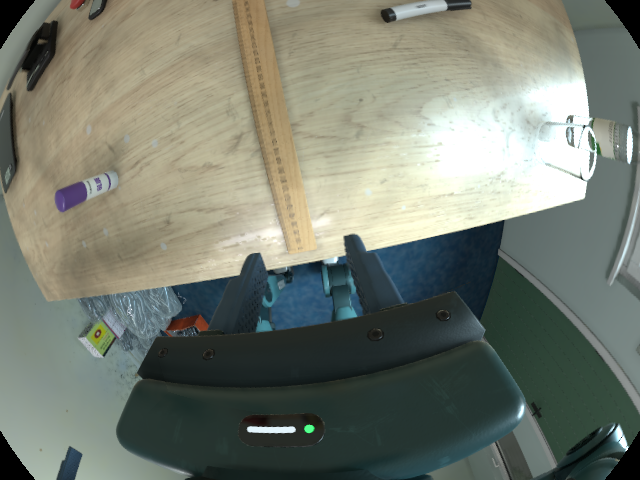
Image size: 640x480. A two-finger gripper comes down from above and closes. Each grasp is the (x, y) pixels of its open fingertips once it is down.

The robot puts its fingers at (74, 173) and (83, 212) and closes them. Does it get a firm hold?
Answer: Yes

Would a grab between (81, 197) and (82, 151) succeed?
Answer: No

